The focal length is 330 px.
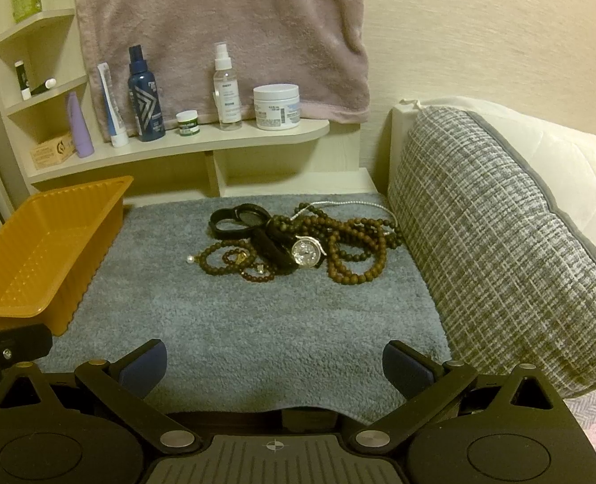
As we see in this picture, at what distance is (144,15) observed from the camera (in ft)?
1.206

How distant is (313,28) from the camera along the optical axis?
1.305ft

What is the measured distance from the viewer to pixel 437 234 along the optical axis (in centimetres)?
32.7

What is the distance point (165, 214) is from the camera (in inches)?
17.98

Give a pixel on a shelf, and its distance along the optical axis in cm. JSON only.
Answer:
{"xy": [205, 143], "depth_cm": 42.4}

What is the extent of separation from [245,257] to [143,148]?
0.236 metres

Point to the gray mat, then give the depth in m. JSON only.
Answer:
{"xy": [256, 332], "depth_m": 0.292}

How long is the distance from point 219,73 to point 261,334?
1.131 feet

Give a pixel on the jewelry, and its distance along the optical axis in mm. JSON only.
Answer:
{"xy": [298, 244], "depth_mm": 354}

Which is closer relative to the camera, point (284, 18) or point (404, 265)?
point (404, 265)

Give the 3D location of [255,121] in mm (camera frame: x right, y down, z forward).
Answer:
(-62, -183, 479)

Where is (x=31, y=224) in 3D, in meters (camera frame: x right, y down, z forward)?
(-0.419, -0.035, 0.403)

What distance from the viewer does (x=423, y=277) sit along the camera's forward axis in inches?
13.55

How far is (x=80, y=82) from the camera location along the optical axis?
16.00 inches

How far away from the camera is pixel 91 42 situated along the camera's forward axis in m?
0.375

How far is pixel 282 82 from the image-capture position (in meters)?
0.455

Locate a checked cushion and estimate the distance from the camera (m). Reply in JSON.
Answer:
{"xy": [498, 244], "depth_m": 0.261}

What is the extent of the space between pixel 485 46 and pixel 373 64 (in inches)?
8.67

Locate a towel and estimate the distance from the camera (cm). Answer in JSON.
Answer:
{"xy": [221, 21], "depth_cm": 39.0}

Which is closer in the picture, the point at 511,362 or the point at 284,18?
the point at 511,362

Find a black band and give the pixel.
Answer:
(238,219)

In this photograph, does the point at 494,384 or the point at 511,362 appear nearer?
the point at 494,384

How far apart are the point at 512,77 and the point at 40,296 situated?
838 millimetres
